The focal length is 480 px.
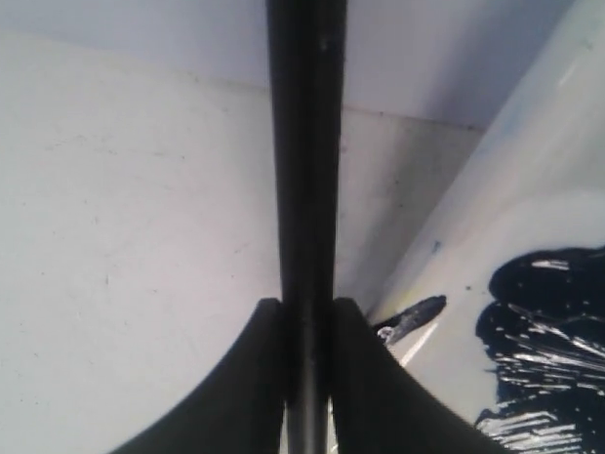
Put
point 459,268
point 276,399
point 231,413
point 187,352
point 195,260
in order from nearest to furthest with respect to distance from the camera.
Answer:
point 231,413, point 276,399, point 459,268, point 195,260, point 187,352

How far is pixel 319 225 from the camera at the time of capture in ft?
0.320

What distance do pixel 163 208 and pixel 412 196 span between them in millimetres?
67

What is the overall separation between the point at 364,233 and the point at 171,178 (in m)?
0.052

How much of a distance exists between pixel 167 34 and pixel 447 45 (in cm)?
5.8

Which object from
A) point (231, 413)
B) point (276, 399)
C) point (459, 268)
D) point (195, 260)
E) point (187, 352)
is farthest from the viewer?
point (187, 352)

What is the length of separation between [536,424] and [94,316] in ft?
0.475

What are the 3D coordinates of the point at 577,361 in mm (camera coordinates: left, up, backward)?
(-68, -33, -122)

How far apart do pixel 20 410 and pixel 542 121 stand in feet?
0.838

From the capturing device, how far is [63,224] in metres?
0.146

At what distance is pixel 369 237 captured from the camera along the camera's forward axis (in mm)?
119

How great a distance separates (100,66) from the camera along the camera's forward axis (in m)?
0.111

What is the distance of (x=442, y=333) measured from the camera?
5.12 inches

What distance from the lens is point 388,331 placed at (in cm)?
12.4

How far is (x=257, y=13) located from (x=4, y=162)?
0.299 feet

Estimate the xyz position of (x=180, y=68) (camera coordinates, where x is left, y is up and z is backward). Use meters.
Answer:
(0.027, 0.035, -0.106)

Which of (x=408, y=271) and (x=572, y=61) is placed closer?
(x=572, y=61)

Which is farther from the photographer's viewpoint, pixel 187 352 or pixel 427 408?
pixel 187 352

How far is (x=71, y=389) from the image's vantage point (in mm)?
208

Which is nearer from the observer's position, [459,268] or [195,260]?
[459,268]

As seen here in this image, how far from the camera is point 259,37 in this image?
0.318ft

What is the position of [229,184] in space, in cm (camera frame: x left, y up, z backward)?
(1.8, 1.1, -12.1)

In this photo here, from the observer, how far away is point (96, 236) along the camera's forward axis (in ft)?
0.479
